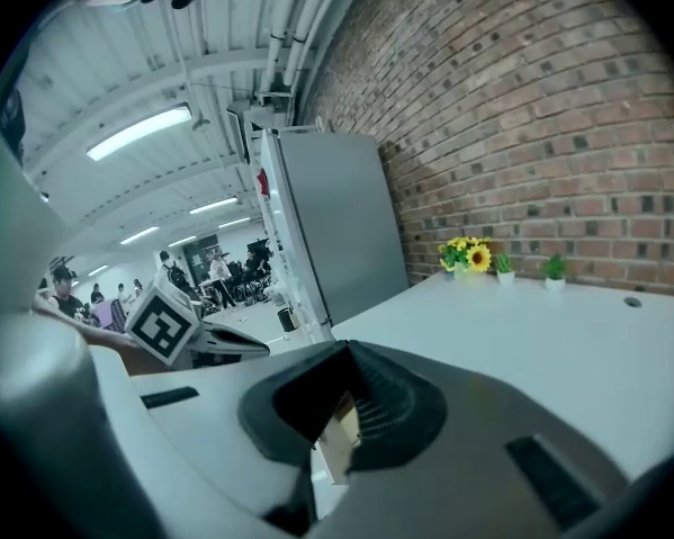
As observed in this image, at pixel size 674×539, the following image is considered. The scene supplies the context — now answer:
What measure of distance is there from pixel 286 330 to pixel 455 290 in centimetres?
201.8

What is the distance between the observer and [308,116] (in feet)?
4.48

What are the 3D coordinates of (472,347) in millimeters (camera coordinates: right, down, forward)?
(282, 168, 283)

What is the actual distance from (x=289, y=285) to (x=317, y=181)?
73.9cm

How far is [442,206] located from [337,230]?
0.47m

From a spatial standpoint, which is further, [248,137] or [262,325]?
[262,325]

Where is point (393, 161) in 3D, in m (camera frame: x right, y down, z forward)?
(0.286, -0.557, 0.754)

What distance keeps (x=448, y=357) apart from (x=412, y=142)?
2.719 ft

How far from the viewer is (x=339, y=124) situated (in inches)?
39.83

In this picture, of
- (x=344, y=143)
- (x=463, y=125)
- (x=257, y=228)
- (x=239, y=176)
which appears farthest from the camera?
(x=257, y=228)

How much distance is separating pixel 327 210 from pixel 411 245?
49.6 cm

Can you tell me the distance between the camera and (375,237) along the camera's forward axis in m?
0.78

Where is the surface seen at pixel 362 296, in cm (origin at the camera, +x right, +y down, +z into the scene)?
(12.0, 12.7, 78.5)

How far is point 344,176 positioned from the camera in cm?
68.7

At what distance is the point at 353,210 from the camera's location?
2.363 feet

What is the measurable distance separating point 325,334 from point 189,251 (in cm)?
480.3

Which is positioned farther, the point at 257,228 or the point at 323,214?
the point at 257,228

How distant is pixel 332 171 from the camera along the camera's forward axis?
0.66 m

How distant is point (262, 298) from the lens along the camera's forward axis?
3729mm

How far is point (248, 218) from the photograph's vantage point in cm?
390.4

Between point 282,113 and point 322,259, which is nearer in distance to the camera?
point 322,259

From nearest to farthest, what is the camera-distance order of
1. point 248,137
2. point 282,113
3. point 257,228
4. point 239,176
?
point 248,137 < point 282,113 < point 239,176 < point 257,228

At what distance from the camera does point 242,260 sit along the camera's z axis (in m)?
3.98
